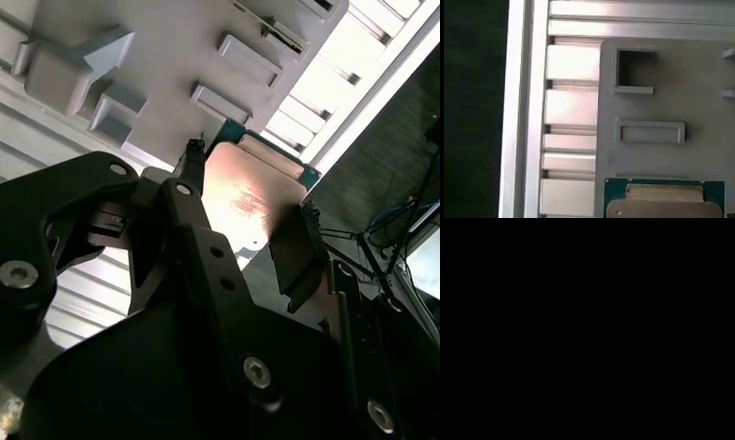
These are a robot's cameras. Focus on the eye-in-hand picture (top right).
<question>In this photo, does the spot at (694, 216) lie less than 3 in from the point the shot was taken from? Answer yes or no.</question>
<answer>No.</answer>
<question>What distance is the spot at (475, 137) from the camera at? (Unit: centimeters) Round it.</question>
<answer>Roughly 128 cm.</answer>
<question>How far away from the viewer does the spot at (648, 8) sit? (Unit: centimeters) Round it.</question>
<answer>The spot at (648, 8) sits about 37 cm away.</answer>
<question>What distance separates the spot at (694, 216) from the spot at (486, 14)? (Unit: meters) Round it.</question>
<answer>Approximately 1.21 m.</answer>
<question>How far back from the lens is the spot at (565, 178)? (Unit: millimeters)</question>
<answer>The camera is 386 mm from the spot at (565, 178).</answer>
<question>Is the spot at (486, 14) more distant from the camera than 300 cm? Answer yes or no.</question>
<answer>No.</answer>
